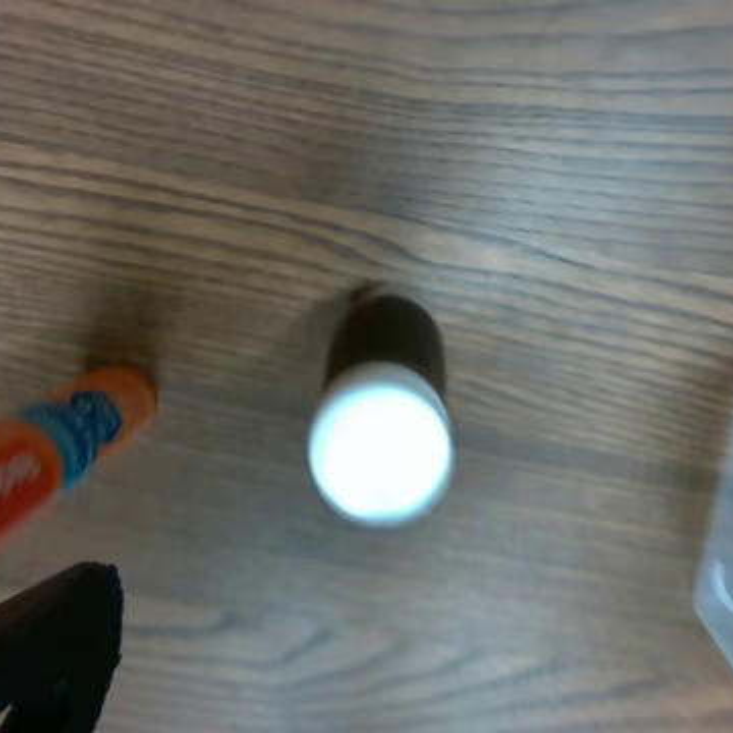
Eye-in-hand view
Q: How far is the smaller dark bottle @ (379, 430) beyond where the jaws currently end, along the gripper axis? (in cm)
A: Approx. 4.2 cm.
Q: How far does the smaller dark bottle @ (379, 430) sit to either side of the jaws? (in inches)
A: Just about 0.4 in left.
